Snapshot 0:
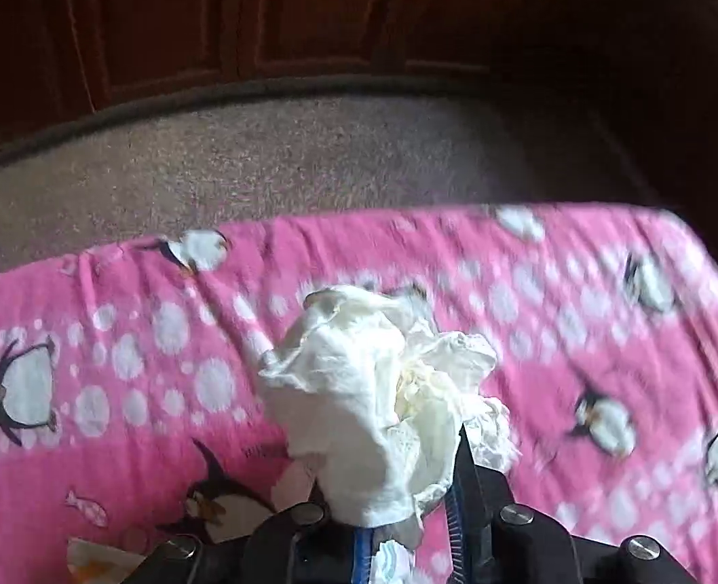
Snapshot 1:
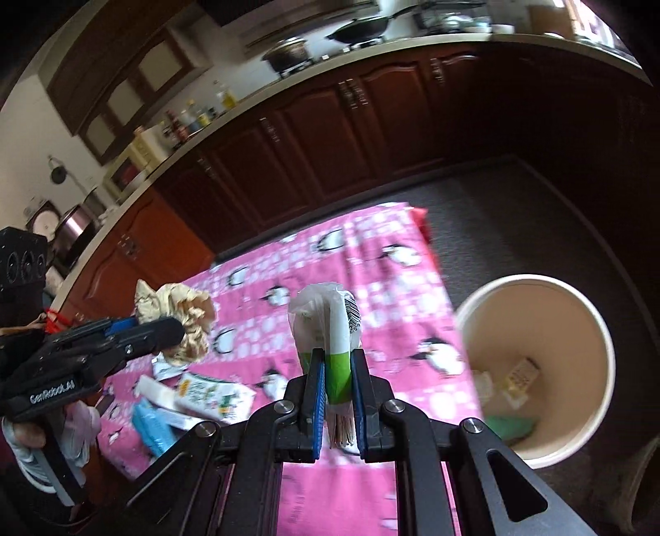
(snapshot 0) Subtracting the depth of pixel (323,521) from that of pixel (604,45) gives 0.976 meters.
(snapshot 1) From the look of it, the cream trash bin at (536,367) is 0.380 meters from the camera.
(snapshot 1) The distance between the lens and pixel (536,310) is 0.314 meters.
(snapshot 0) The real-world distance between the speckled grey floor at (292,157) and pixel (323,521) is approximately 0.993 meters.
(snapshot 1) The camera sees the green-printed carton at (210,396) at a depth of 0.260 meters.
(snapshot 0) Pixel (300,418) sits 0.082 meters from the camera.
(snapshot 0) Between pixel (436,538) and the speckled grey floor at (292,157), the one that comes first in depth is pixel (436,538).
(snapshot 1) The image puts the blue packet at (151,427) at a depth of 0.215 meters.
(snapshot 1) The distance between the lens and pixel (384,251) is 0.325 meters.
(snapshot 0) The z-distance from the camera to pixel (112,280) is 0.186 meters.
